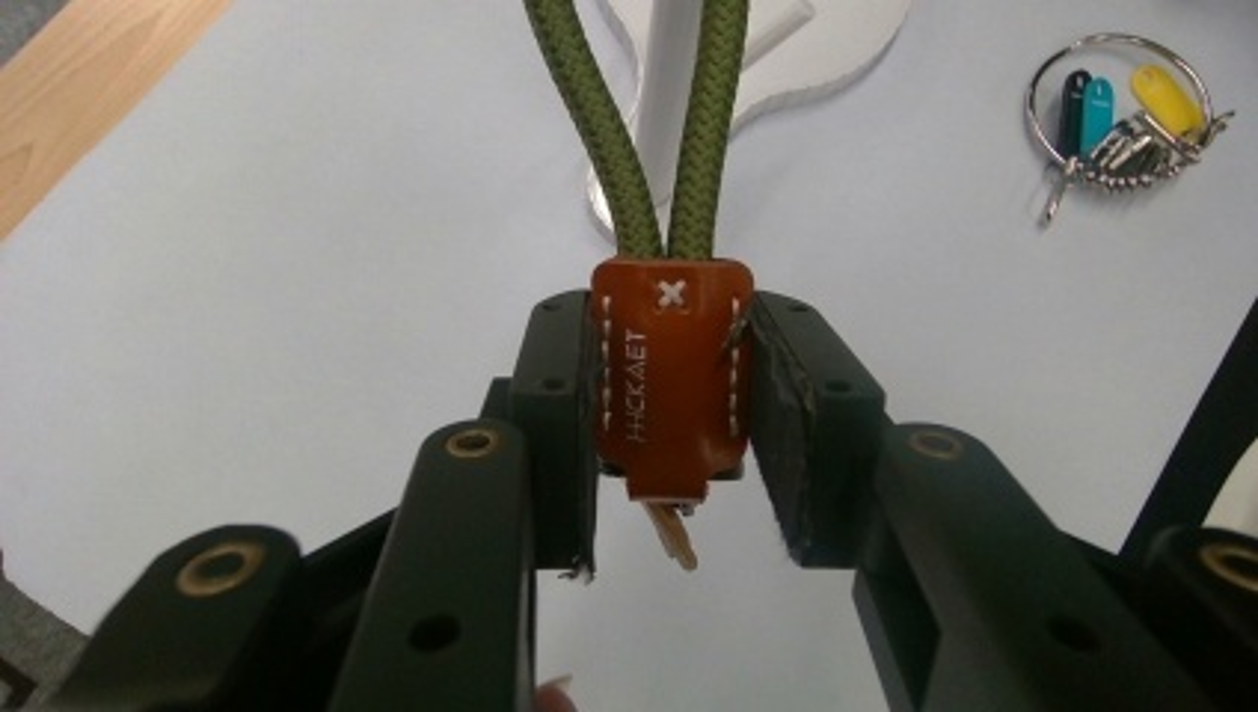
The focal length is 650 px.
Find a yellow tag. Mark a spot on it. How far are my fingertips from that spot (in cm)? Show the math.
Where the fingertips would meet: pixel (657, 328), depth ≈ 10.8 cm
Yellow tag: pixel (1167, 102), depth ≈ 33.3 cm
Forward = object depth - fingertip depth = 33.3 - 10.8 = 22.5 cm
Right of the fingertips ≈ 27.6 cm
Down from the fingertips ≈ -12.8 cm
Total distance = sqrt(forward^2 + right^2 + down^2) = sqrt(22.5^2 + 27.6^2 + (-12.8)^2) = 37.8 cm
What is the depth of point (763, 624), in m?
0.29
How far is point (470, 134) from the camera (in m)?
0.31
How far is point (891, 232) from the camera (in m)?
0.32
